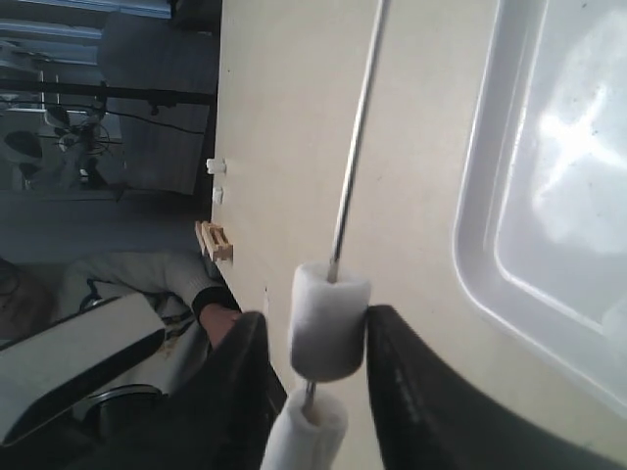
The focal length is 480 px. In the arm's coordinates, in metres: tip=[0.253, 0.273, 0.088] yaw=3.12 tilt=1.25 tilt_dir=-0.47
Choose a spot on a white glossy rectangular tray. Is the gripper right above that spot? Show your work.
White glossy rectangular tray: at (541, 232)
Going straight down, the gripper lands at: (318, 349)
Offset right in the picture ~ -0.028 m (as if seen from straight overhead; perspective puts the point's pixel right of the landing spot)
Offset up in the picture ~ 0.032 m
Picture right, in the arm's axes = (cos(yaw), sin(yaw)) = (cos(3.12), sin(3.12)) = (-1.000, 0.022)
Picture up, in the arm's axes = (-sin(yaw), cos(yaw)) = (-0.022, -1.000)
Move = offset right * picture right + offset up * picture up = -0.028 * (-1.000, 0.022) + 0.032 * (-0.022, -1.000) = (0.027, -0.033) m
New position = tip + move = (0.253, 0.273) + (0.027, -0.033) = (0.280, 0.240) m
Distance to move = sqrt(0.027**2 + (-0.033)**2) = 0.043 m
Lined up (within 0.02 m)? 0.043 >= 0.02, so no
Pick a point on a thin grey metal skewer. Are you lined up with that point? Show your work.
Thin grey metal skewer: at (375, 46)
Going straight down, the gripper lands at: (318, 349)
Offset right in the picture ~ -0.159 m (as if seen from straight overhead; perspective puts the point's pixel right of the landing spot)
Offset up in the picture ~ 0.157 m
Picture right, in the arm's axes = (cos(yaw), sin(yaw)) = (cos(3.12), sin(3.12)) = (-1.000, 0.022)
Picture up, in the arm's axes = (-sin(yaw), cos(yaw)) = (-0.022, -1.000)
Move = offset right * picture right + offset up * picture up = -0.159 * (-1.000, 0.022) + 0.157 * (-0.022, -1.000) = (0.156, -0.160) m
New position = tip + move = (0.253, 0.273) + (0.156, -0.160) = (0.409, 0.113) m
Distance to move = sqrt(0.156**2 + (-0.160)**2) = 0.223 m
Lined up (within 0.02 m)? 0.223 >= 0.02, so no
